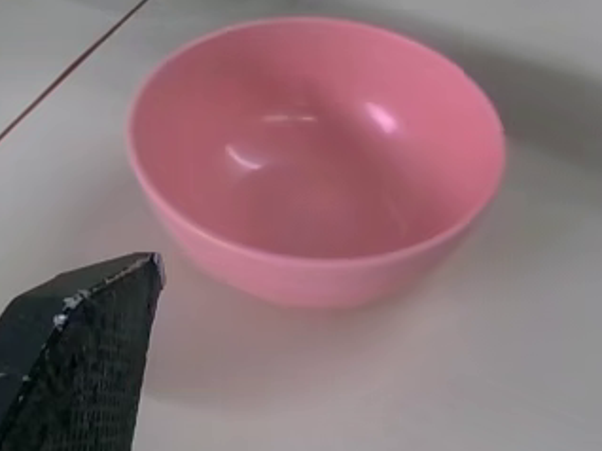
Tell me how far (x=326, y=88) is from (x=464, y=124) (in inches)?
2.43

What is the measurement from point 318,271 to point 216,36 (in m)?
0.113

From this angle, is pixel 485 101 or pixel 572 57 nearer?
pixel 485 101

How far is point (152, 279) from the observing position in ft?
0.327

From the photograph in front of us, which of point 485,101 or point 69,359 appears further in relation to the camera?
point 485,101

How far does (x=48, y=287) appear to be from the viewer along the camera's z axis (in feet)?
0.263

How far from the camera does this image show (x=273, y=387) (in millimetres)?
232

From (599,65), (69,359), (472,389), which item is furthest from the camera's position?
(599,65)

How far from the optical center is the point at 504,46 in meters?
0.365

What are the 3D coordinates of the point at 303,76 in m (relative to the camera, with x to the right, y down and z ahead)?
(0.001, -0.059, 0.295)

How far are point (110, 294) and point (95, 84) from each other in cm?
26.2

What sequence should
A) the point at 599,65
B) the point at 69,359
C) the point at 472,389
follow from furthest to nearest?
1. the point at 599,65
2. the point at 472,389
3. the point at 69,359

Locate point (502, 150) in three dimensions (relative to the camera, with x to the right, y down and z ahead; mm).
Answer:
(65, -24, 238)

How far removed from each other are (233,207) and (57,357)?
20.9 cm

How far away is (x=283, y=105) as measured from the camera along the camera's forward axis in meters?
0.299

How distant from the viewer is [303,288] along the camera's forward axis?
0.214 meters

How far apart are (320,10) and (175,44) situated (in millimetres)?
75

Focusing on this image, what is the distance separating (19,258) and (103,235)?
0.028 metres

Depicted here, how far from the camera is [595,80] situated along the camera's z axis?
357 millimetres

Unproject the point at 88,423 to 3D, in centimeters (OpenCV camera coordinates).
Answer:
(-2.1, 2.0, 7.5)

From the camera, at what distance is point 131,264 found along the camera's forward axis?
3.59 inches

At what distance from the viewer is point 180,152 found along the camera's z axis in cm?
26.8

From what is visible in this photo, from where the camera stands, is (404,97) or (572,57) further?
(572,57)
